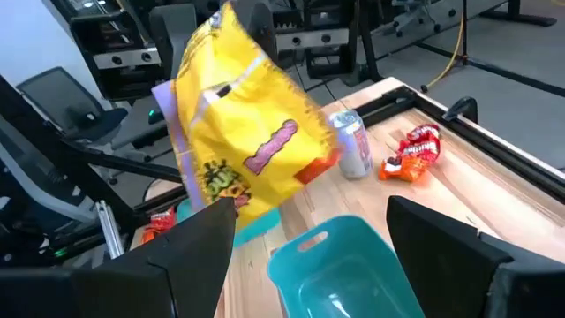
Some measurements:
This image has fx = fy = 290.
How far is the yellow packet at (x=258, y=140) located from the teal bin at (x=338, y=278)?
0.360 m
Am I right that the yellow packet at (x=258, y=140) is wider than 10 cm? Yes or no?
no
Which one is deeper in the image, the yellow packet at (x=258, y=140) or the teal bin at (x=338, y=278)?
the teal bin
